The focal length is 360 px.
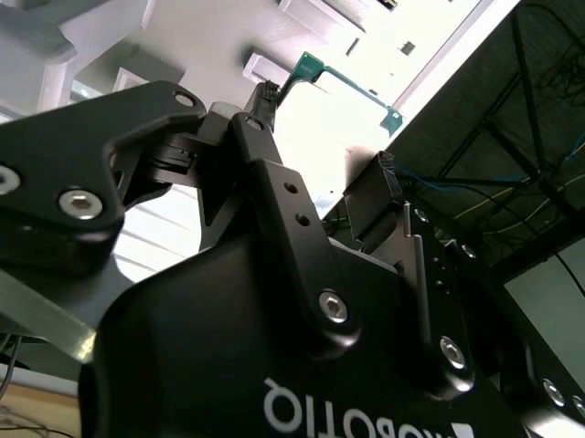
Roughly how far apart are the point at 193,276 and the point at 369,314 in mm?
41

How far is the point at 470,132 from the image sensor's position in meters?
1.18

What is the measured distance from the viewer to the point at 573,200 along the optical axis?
4.570ft

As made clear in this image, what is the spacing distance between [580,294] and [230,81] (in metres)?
1.23

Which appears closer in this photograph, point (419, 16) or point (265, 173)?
point (265, 173)

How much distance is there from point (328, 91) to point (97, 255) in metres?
0.10

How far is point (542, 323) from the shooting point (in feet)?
3.70

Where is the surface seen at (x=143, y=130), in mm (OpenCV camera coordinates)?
(-36, -21, 88)

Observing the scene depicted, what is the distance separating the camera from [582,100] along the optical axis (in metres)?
1.15

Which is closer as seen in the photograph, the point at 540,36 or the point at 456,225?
the point at 540,36

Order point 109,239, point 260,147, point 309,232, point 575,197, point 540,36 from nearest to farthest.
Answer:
point 109,239 < point 309,232 < point 260,147 < point 540,36 < point 575,197

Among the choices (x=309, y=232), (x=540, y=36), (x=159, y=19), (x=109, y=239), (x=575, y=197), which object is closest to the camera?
(x=109, y=239)

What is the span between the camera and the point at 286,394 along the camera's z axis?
0.199 feet

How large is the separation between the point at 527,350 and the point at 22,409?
1176mm

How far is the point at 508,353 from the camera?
0.330 ft

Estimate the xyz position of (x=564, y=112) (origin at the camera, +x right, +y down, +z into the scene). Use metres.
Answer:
(0.891, -0.343, 1.164)

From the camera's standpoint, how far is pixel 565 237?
1.08 meters

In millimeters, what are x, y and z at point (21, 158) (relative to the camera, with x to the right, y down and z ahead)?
(-47, -11, 63)

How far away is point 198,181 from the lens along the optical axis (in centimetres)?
11.6

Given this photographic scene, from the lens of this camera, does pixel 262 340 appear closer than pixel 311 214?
Yes

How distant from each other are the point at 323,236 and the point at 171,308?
38 millimetres

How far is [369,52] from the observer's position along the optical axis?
25.2cm

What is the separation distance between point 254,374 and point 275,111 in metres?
0.10
